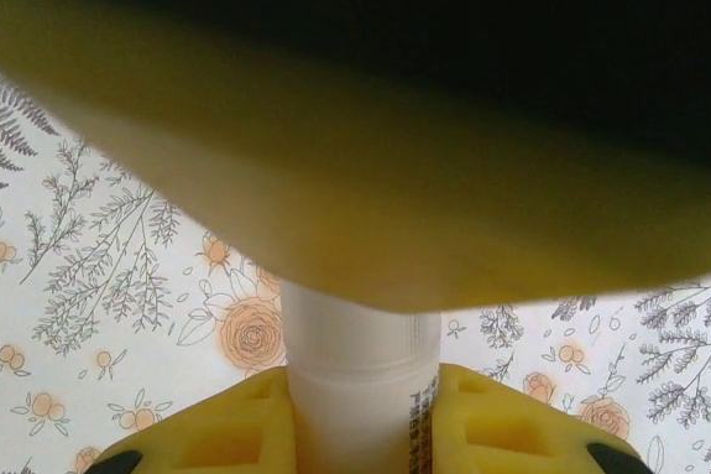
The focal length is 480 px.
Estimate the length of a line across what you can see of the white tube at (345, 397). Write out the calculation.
Physical size ≈ 2.3 cm
Edges: (292, 397), (435, 397)
Apparent size = 435 − 292 = 143 px
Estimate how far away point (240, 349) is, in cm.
27.5
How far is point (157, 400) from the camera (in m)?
0.273
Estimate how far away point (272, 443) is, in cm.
6.9
